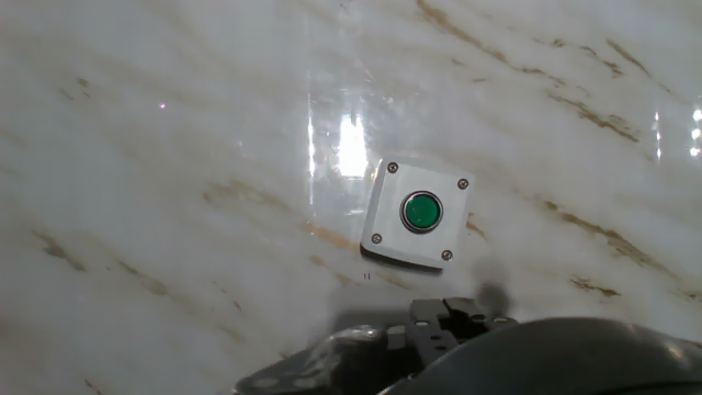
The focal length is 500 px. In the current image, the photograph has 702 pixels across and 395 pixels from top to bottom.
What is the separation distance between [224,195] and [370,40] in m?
0.185

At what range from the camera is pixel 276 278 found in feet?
1.394

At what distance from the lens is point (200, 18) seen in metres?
0.431

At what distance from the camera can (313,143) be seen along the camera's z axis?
0.430m

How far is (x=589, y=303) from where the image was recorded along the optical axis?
1.421 feet

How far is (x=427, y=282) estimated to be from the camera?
429 mm

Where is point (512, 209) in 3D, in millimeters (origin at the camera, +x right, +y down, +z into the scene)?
(135, 7, 434)

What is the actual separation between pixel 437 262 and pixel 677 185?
246 millimetres

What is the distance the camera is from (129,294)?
0.420m

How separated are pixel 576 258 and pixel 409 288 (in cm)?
14.8

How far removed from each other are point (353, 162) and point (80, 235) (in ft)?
0.782

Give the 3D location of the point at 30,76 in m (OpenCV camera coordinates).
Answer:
(-0.279, -0.106, 0.424)

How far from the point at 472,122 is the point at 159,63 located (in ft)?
0.902

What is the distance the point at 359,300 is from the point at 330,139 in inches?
5.53

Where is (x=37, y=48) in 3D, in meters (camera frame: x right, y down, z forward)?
(-0.274, -0.130, 0.425)

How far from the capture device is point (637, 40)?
0.441 m

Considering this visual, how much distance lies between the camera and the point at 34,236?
1.374ft

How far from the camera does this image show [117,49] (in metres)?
0.427
